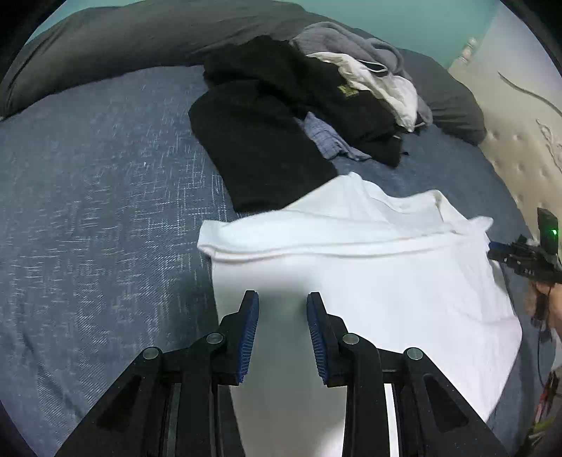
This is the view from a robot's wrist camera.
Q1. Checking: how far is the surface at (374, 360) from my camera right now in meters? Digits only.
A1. 0.062

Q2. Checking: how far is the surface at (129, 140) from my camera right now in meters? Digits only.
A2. 0.171

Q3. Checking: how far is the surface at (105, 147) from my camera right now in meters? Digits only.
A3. 0.159

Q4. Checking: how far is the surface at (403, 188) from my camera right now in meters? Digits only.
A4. 0.265

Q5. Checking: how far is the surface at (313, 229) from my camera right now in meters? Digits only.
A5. 0.161

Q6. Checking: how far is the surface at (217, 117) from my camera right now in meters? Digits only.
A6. 0.192

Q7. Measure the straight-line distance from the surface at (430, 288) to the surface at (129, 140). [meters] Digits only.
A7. 0.350

